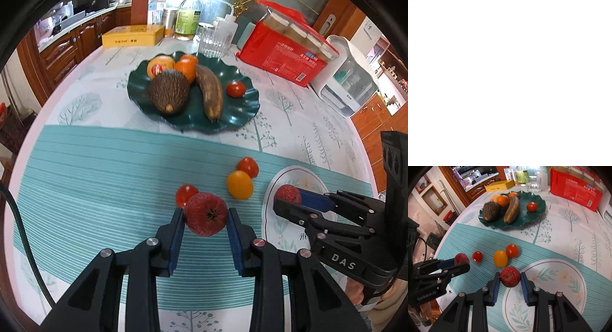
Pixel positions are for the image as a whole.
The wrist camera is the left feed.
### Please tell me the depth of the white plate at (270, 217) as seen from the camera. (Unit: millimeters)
201 millimeters

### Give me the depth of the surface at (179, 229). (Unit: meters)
0.095 meters

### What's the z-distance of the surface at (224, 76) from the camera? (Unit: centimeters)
29.5 centimeters

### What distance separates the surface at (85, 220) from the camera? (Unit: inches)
5.7 inches

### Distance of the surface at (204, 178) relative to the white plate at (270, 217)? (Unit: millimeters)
109 millimeters

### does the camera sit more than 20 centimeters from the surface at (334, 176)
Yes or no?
yes

